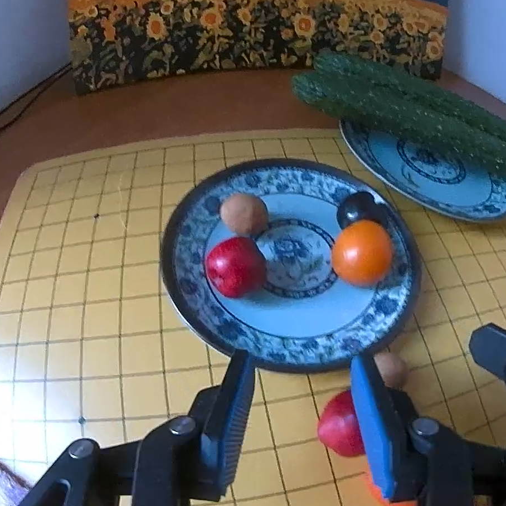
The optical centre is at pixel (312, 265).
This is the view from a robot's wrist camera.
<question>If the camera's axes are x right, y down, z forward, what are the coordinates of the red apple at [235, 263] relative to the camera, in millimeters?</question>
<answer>[-30, -5, 158]</answer>
